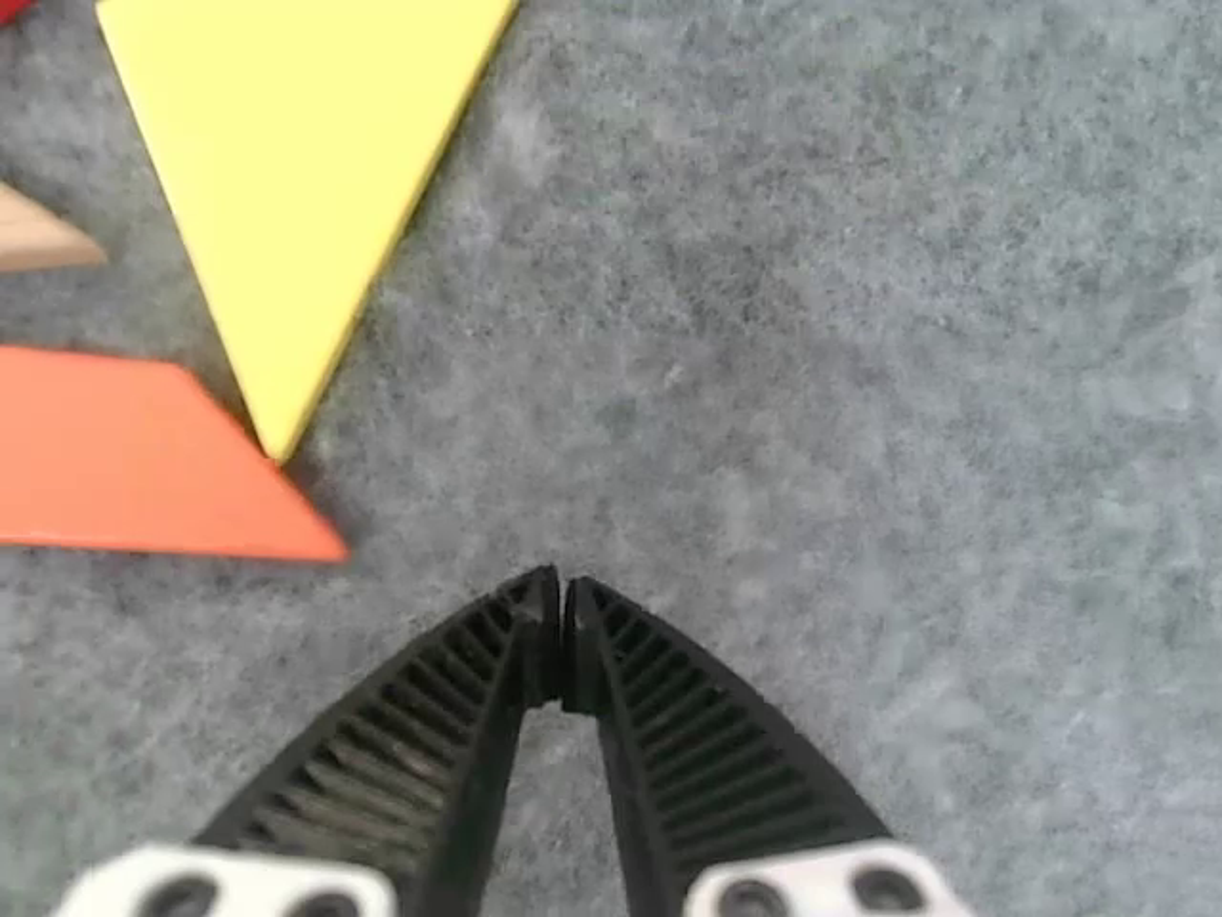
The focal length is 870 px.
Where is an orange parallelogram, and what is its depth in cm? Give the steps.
Pixel: (123, 461)
Endpoints: (167, 551), (178, 366)
Apparent size = sqrt((178 - 167)**2 + (551 - 366)**2) = 185 px
Physical size ~ 2.5 cm
Distance = focal length * physical size / apparent size = 870 * 2.5 / 185 = 11.8 cm
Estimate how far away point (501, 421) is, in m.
0.140
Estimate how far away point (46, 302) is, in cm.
12.0
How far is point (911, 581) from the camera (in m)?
0.160
